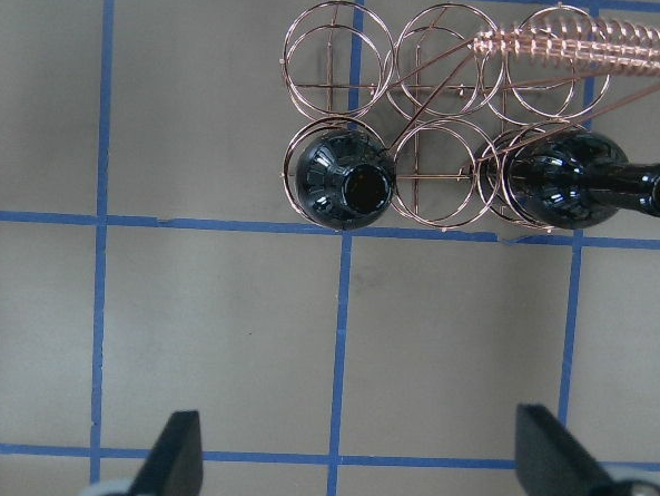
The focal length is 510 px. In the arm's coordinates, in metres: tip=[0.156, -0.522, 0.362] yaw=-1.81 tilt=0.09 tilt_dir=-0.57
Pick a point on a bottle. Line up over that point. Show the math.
Bottle: pixel (344, 169)
Spot straight below the gripper: (320, 282)
Error right in the picture ≈ 0.007 m
Error up in the picture ≈ 0.089 m
Picture right, in the arm's axes = (cos(yaw), sin(yaw)) = (cos(-1.81), sin(-1.81)) = (-0.237, -0.972)
Picture up, in the arm's axes = (-sin(yaw), cos(yaw)) = (0.972, -0.237)
Move = error right × picture right + error up × picture up = 0.007 × (-0.237, -0.972) + 0.089 × (0.972, -0.237) = (0.085, -0.028) m
New position = tip + move = (0.156, -0.522) + (0.085, -0.028) = (0.241, -0.550) m
Length of the move = √(0.085² + (-0.028)²) = 0.089 m
Lined up before moving (within 0.02 m)? 0.089 ≥ 0.02, so no
